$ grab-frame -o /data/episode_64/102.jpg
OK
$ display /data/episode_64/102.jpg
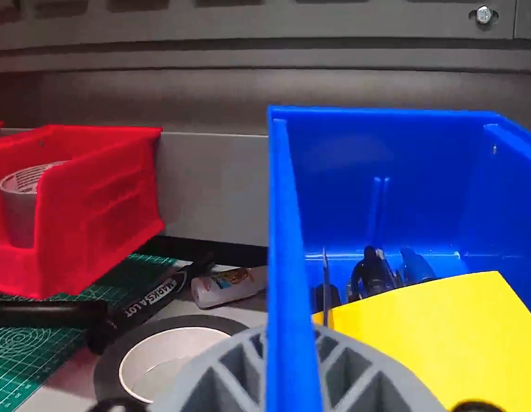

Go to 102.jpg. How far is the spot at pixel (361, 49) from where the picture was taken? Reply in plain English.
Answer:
12.0 inches or so.
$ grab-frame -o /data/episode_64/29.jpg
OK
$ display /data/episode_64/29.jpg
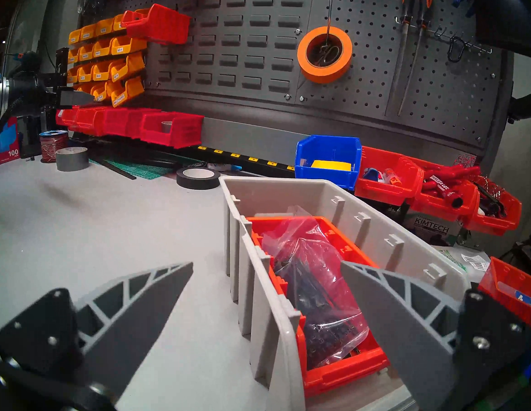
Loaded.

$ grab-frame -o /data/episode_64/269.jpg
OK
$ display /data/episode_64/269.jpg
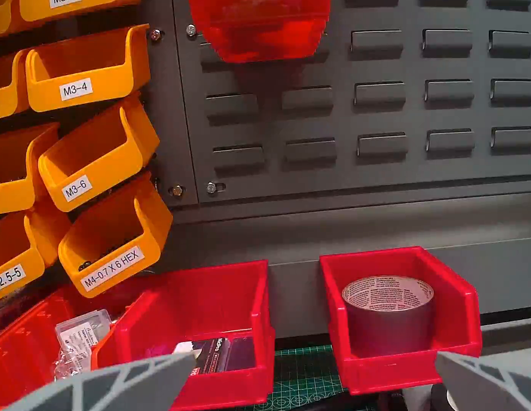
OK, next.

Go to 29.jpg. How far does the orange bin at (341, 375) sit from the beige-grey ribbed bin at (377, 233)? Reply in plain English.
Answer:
Approximately 5.1 inches.
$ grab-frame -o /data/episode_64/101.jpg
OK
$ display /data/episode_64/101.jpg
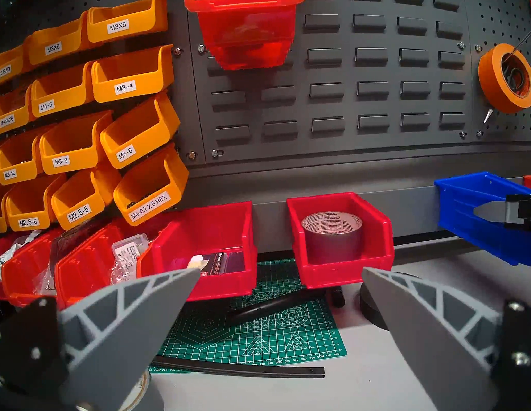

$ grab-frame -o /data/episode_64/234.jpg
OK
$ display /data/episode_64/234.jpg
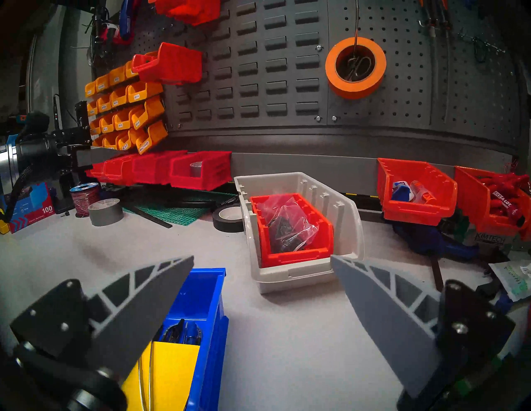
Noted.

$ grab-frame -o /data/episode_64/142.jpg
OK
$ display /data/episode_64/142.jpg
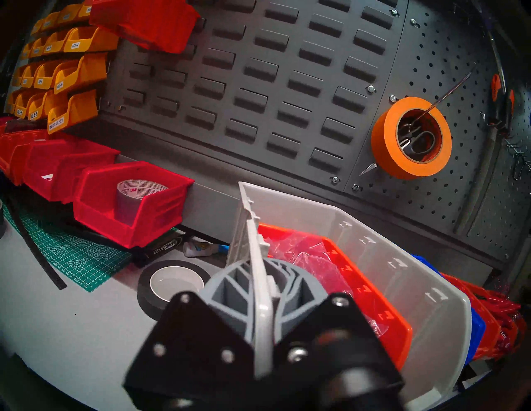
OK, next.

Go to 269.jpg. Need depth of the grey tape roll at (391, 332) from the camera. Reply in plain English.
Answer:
That's 10.9 inches.
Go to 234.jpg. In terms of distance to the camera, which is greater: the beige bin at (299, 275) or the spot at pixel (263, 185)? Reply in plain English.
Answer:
That would be the spot at pixel (263, 185).
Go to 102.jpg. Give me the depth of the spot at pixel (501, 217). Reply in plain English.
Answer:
7.5 inches.
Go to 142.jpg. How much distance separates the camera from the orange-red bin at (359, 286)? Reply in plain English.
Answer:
Close to 6.5 inches.
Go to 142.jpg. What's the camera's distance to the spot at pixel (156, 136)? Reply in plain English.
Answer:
Close to 14.1 inches.
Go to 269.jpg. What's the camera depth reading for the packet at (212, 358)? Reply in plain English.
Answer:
Approximately 11.8 inches.
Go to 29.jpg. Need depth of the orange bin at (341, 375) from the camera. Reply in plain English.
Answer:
5.4 inches from the camera.
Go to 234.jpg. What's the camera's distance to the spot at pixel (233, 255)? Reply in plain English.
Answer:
Around 14.7 inches.
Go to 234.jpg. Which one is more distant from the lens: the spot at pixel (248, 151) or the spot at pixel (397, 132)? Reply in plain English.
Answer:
I think the spot at pixel (248, 151).
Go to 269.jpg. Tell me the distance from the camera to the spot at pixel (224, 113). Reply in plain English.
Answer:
14.9 inches from the camera.
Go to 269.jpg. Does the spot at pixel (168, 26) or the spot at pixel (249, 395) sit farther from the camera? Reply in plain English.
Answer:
The spot at pixel (168, 26) is further.
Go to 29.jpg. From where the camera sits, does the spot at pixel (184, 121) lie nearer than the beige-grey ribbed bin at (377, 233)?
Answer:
No.
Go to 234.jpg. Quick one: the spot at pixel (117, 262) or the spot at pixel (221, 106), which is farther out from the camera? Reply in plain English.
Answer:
the spot at pixel (221, 106)
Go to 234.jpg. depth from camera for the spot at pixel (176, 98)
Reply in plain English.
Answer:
22.7 inches or so.
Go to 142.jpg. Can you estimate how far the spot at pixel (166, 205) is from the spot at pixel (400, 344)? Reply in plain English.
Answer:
It's about 11.7 inches.
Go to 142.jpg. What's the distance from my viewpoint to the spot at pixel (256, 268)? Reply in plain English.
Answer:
About 3.8 inches from the camera.
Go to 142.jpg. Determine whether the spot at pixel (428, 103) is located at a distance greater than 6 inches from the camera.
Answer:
Yes.
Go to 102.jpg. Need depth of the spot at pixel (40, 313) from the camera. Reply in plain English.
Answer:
14.6 inches.
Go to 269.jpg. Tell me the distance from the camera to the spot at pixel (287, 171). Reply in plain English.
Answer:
Around 15.2 inches.
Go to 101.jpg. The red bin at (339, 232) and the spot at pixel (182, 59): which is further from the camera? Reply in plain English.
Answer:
The spot at pixel (182, 59) is the farther one.
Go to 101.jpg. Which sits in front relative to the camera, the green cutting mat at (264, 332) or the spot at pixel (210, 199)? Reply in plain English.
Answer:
It's the green cutting mat at (264, 332).
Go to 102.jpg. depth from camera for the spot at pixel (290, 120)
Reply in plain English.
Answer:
About 7.9 inches.
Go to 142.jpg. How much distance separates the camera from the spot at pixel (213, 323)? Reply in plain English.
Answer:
Close to 2.4 inches.
